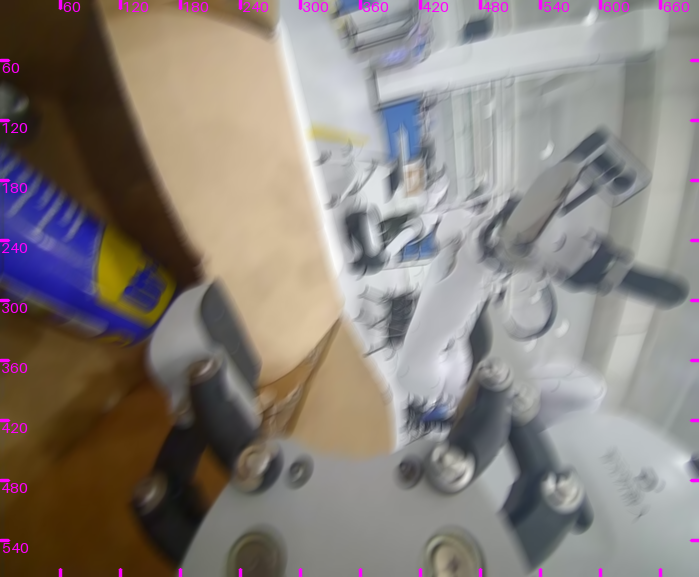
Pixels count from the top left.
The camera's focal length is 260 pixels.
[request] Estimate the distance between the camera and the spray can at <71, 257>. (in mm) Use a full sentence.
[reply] Measured from the camera, the spray can at <71, 257> is 132mm away.
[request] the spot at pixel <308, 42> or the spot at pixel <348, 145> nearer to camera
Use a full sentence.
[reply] In this photo, of the spot at pixel <308, 42> and the spot at pixel <348, 145>, the one closer to the camera is the spot at pixel <308, 42>.
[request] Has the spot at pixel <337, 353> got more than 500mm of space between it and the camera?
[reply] nope
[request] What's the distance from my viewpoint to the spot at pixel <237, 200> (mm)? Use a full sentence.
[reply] From the lens, the spot at pixel <237, 200> is about 154mm away.
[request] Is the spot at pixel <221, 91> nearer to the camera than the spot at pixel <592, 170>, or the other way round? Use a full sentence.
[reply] Looking at the spot at pixel <592, 170> and the spot at pixel <221, 91>, what sits nearer the lens is the spot at pixel <221, 91>.
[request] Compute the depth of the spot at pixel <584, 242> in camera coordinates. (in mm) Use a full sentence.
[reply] The distance between the camera and the spot at pixel <584, 242> comes out to 215mm.
